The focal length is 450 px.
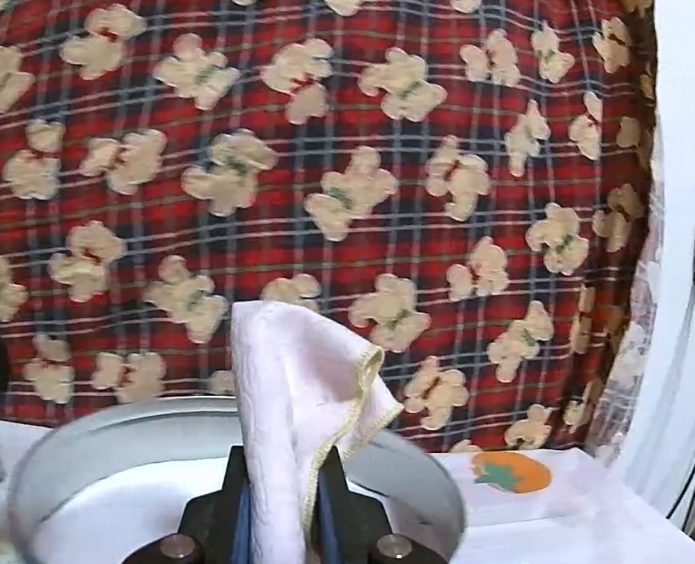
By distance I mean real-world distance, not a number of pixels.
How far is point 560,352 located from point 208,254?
375 mm

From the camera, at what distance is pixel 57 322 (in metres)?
0.35

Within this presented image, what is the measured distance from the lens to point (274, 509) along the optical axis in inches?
3.47

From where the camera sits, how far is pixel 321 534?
0.09 meters

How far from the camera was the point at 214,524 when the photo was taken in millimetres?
76

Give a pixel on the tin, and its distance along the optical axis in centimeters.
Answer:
[35, 483], 19.5 centimeters

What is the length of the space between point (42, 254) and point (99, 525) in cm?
24.6

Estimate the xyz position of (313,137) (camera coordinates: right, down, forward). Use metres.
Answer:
(-0.026, -0.125, 0.370)

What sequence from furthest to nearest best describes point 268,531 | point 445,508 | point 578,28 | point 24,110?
point 578,28, point 24,110, point 445,508, point 268,531

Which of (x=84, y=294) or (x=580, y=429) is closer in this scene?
(x=84, y=294)

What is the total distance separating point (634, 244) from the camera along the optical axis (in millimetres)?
419

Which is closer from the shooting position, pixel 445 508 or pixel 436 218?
pixel 445 508

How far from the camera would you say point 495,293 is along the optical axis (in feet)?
1.43

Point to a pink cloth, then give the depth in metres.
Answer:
(286,426), 0.105 metres

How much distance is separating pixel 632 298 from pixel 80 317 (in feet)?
1.82

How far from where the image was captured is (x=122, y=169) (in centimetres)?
34.1

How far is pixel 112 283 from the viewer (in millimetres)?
353

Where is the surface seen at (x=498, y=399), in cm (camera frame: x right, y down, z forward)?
(16.6, 12.0, 44.9)

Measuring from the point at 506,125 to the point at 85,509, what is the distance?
1.627 feet
